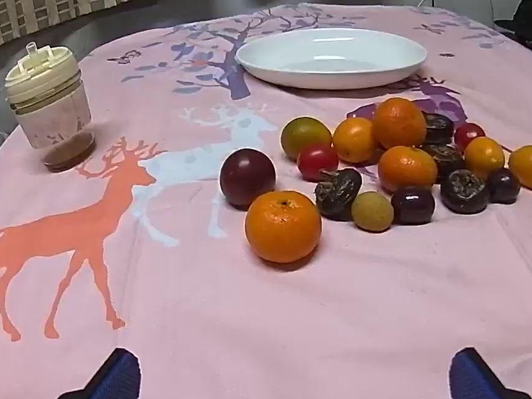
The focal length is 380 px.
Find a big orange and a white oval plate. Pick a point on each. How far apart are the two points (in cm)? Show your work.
Big orange: pixel (283, 227), depth: about 21.2 cm
White oval plate: pixel (307, 57), depth: about 51.6 cm
Difference across the image: about 27.4 cm
Depth difference = 51.6 - 21.2 = 30.4 cm
Total distance = sqrt(difference across the image^2 + depth difference^2) = sqrt(27.4^2 + 30.4^2) = 40.9 cm
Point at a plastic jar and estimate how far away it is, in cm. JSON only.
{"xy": [44, 87], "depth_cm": 27.9}
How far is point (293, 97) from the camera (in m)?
0.40
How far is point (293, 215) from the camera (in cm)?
21.4
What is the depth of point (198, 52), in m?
0.57
